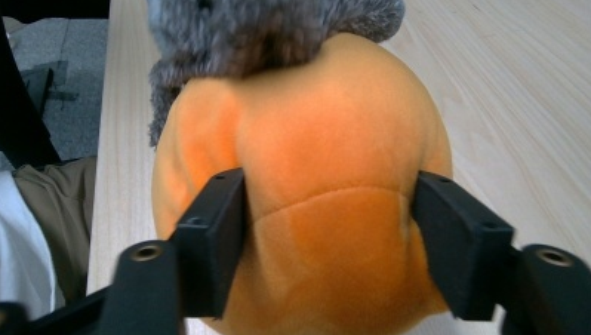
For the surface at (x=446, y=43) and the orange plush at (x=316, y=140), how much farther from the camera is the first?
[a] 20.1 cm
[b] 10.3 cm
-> [a] 20.1 cm
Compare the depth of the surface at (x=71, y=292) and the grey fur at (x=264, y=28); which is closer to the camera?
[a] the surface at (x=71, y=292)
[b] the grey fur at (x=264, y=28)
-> [b] the grey fur at (x=264, y=28)
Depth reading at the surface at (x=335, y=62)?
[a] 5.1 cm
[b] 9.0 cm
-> [b] 9.0 cm
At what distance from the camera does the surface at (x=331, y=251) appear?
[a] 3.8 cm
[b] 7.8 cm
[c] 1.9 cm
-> [b] 7.8 cm
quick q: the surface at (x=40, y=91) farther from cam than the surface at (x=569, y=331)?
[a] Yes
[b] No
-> [a] Yes
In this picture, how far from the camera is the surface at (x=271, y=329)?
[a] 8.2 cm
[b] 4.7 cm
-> [a] 8.2 cm
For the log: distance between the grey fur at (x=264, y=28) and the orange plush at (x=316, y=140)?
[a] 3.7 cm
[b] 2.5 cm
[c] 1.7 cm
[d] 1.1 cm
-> [a] 3.7 cm
